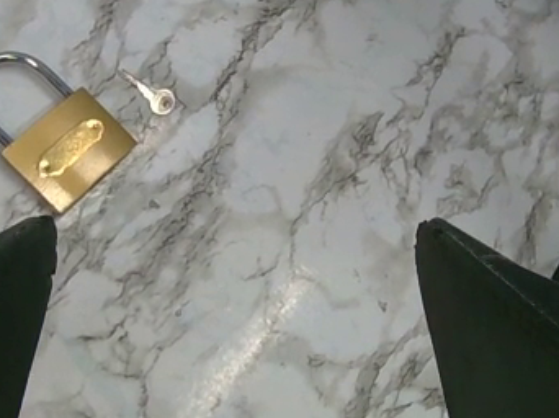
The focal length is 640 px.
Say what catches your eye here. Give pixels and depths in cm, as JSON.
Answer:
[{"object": "brass padlock", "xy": [66, 149], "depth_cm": 37.6}]

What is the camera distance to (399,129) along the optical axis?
20.51 inches

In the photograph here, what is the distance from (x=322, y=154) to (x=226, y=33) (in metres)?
0.115

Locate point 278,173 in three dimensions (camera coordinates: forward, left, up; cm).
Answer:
(46.0, 0.1, 2.6)

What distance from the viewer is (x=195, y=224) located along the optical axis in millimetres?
422

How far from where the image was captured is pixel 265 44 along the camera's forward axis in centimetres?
47.9

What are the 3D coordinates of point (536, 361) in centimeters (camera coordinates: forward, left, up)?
(9.0, -3.5, -2.1)

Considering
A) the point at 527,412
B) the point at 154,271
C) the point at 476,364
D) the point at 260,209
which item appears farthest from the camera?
the point at 260,209

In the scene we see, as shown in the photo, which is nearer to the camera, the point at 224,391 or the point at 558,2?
the point at 224,391

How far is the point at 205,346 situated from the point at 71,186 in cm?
12.9

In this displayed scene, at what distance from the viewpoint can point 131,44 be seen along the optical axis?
0.428 metres

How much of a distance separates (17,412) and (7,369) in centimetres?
1.2

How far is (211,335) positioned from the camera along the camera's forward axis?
41.1cm

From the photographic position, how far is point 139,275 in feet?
1.307

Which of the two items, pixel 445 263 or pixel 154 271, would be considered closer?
pixel 445 263

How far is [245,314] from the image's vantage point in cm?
42.5

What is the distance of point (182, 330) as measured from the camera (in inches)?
15.87

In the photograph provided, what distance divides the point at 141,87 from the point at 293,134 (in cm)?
11.7
